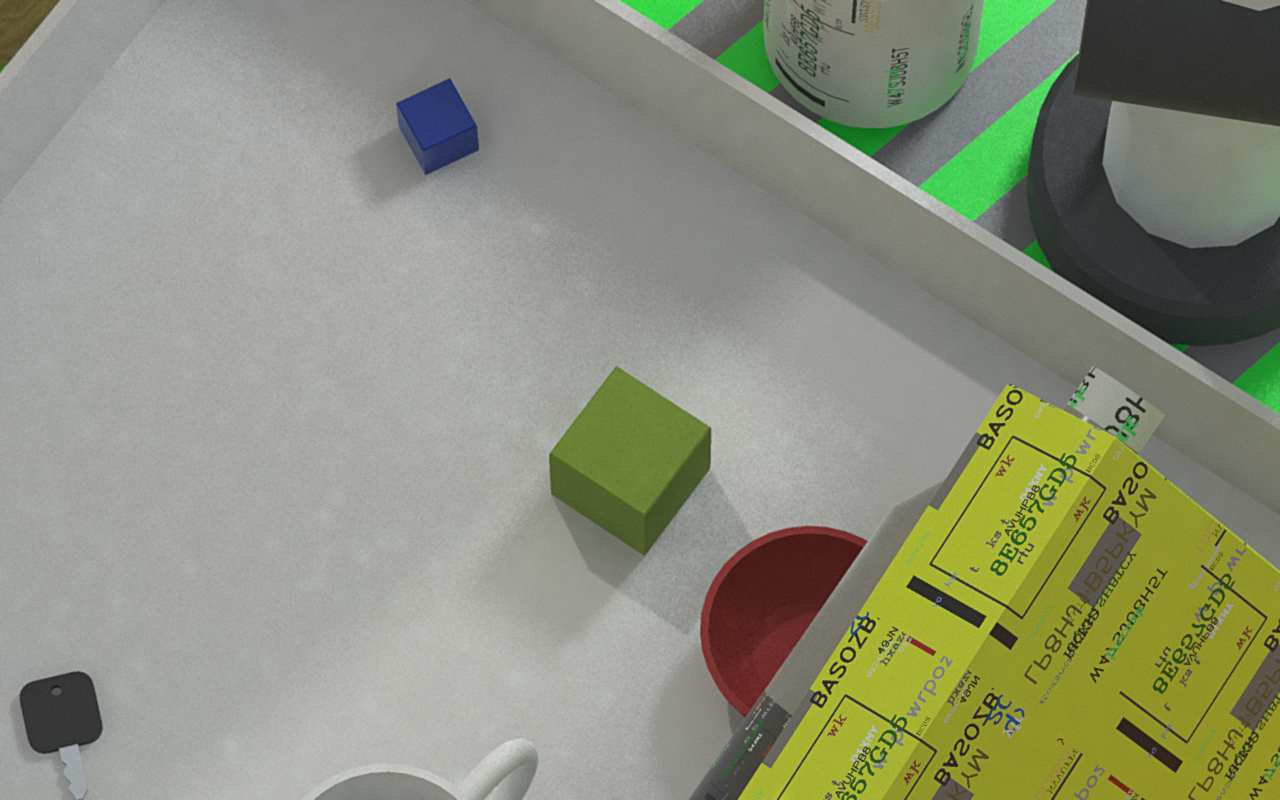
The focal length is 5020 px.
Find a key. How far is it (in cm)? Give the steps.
Pixel: (63, 721)
Edge pixels: (30, 745), (102, 730)
Span in pixels = sqrt((102 - 30)**2 + (745 - 730)**2) = 74 px
Actual span ~ 2.7 cm
Depth = focal length * actual span / span in pixels = 5020 * 2.7 / 74 = 183.2 cm
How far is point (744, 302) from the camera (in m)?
1.887
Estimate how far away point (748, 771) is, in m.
1.697
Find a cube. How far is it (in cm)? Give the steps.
Pixel: (630, 460)
Edge pixels: (590, 519), (669, 401)
Span in pixels = sqrt((669 - 590)**2 + (519 - 401)**2) = 142 px
Actual span ~ 5.5 cm
Depth = focal length * actual span / span in pixels = 5020 * 5.5 / 142 = 194.4 cm
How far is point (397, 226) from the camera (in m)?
1.899
